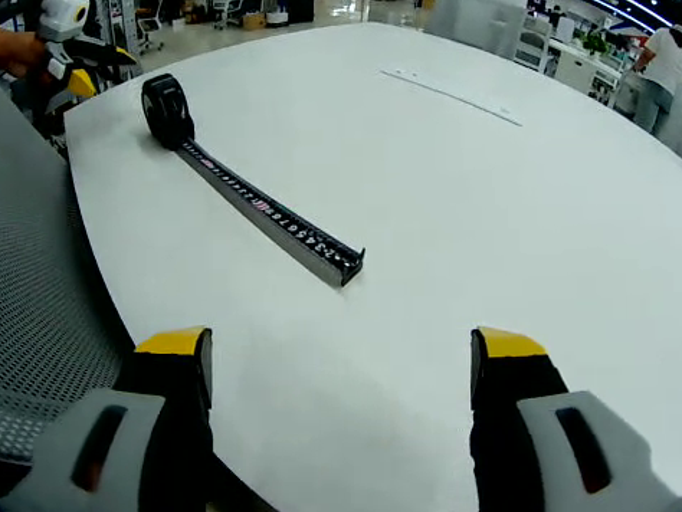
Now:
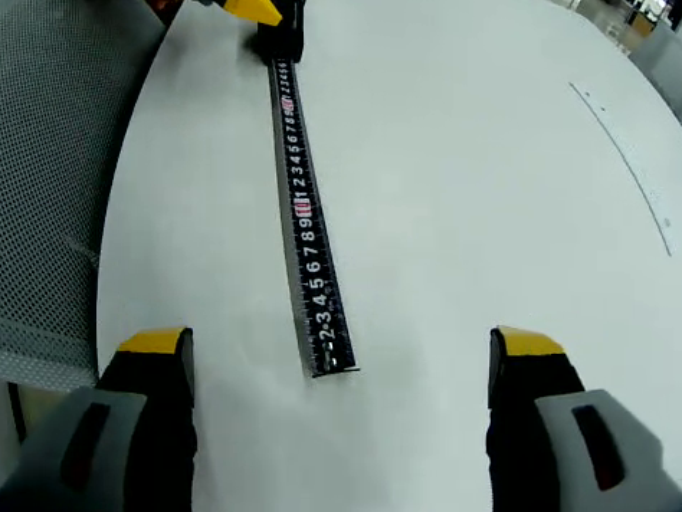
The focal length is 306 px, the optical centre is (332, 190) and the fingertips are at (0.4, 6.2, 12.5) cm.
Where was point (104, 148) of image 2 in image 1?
[66, 242]
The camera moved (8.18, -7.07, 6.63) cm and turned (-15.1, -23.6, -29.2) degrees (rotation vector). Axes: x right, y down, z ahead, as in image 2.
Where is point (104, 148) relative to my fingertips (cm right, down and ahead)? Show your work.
Match in image 1: (66, 242)
Lens distortion: too large to triangulate
Depth ≈ 22.8 cm
Right of the camera ≈ -21.6 cm
Down from the camera ≈ -4.0 cm
From the fingertips = (right, down, depth) − fingertips = (-21.6, -4.0, 22.8) − (0.4, 6.2, 12.5) = (-22.0, -10.2, 10.3) cm
Would closing now pinch that exact spot? no
